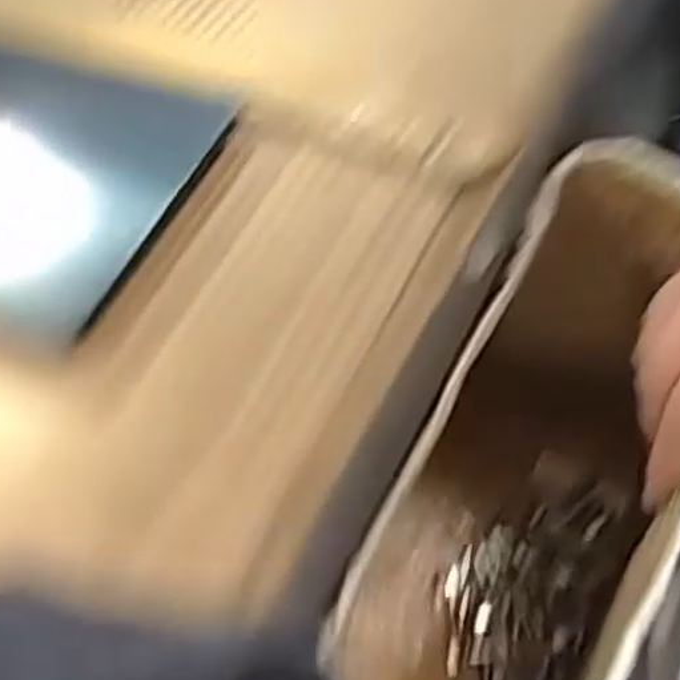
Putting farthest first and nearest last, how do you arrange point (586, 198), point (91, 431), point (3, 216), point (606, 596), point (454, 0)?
point (454, 0) > point (606, 596) > point (586, 198) > point (3, 216) > point (91, 431)

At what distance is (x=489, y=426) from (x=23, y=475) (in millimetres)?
294

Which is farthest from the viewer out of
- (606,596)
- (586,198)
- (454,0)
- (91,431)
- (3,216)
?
(454,0)

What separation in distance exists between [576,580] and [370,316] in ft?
0.802

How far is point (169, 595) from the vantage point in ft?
0.858

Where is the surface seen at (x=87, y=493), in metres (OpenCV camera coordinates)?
(-0.073, 0.045, 0.276)

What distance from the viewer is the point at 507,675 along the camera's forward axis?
46.3cm

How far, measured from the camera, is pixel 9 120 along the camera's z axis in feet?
1.244

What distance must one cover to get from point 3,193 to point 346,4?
23.8cm

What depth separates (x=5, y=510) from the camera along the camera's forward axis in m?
0.270

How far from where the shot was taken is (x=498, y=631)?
0.477 m

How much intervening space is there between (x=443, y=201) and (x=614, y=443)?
240mm

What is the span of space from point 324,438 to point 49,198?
13.7 cm

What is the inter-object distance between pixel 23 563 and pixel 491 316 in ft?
0.642

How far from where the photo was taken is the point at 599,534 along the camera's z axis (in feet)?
1.611

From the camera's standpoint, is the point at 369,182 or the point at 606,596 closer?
the point at 369,182

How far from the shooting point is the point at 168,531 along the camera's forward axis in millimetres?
271

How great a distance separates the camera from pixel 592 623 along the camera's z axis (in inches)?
18.77

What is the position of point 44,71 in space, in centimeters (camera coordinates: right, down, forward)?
(-11.2, -10.2, 37.8)

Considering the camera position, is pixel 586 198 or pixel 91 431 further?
pixel 586 198

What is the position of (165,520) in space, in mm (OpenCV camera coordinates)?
(-50, 53, 273)

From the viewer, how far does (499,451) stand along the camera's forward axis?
523 millimetres

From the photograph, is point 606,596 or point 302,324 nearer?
point 302,324
